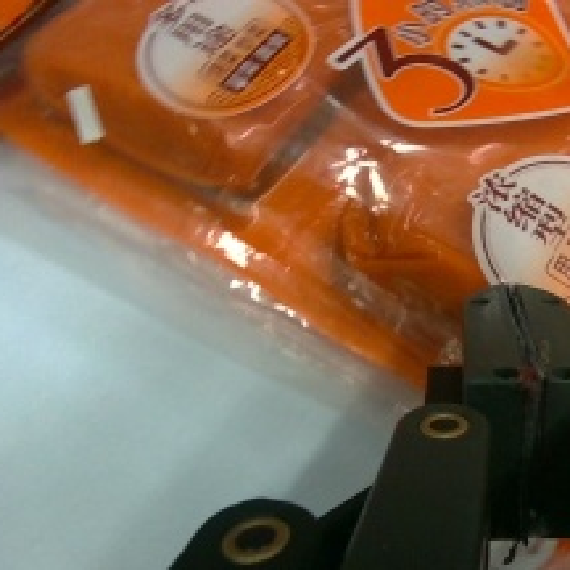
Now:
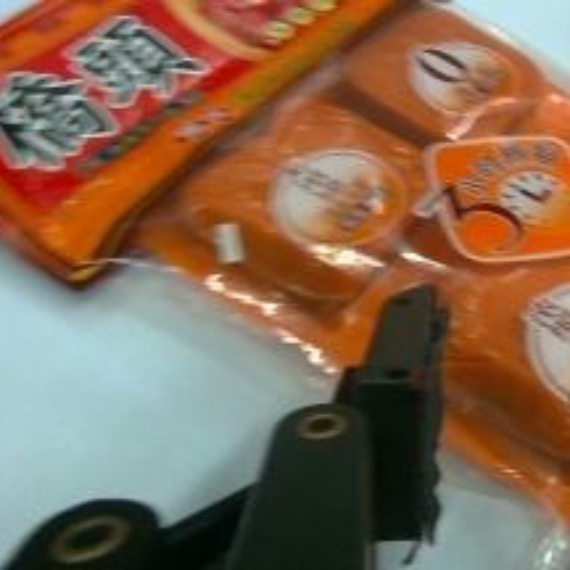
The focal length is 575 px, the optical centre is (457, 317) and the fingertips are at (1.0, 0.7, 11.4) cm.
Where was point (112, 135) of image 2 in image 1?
out of view
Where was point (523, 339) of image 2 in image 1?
[468, 226]
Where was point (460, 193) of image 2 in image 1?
[391, 41]
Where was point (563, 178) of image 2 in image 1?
[533, 24]
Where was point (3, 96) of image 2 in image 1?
out of view
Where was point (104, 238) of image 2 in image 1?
out of view
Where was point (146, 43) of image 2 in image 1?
out of view
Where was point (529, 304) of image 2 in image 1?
[478, 182]
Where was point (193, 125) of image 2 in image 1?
out of view
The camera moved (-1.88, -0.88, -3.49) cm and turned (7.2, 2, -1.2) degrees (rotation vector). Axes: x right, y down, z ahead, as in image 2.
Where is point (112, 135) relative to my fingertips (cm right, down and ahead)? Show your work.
Same point in image 1: out of view, so can't triangulate
Depth by eye ≈ 16.9 cm
Right of the camera = (x - centre x) · depth / focal length = (112 - 457) · 16.9 / 575 = -10.1 cm
Down from the camera = (y - centre y) · depth / focal length = (135 - 317) · 16.9 / 575 = -5.3 cm
Offset = (right, down, depth) - fingertips = (-10.1, -5.3, 16.9) - (1.0, 0.7, 11.4) = (-11.1, -6.0, 5.5) cm
Would closing now pinch that exact spot? no
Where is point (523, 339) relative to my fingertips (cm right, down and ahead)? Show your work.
Same point in image 1: (468, 226)
Lens distortion: small
Corrected for the turn = (468, 226) rotated by (-7.2, -2, 1.2) degrees = (449, 299)
Disparity in x = 449 - 523 = -74 px
Pixels from centre = 449 - 457 = -8 px
Depth = (focal length · move right - pixels from centre · move ahead) / disparity = (575 · (-1.88) - (-8) · (-3.49)) / (-74) = (-1081 - 27.92) / (-74) = -1108.92 / (-74) = 15.0 cm
Right of the camera = (x - centre x) · depth / focal length = (523 - 457) · 15.0 / 575 = 1.7 cm
Down from the camera = (y - centre y) · depth / focal length = (339 - 317) · 15.0 / 575 = 0.6 cm
Offset = (right, down, depth) - fingertips = (1.7, 0.6, 15.0) - (1.0, 0.7, 11.4) = (0.7, -0.1, 3.6) cm
Would closing now pinch that exact spot? no
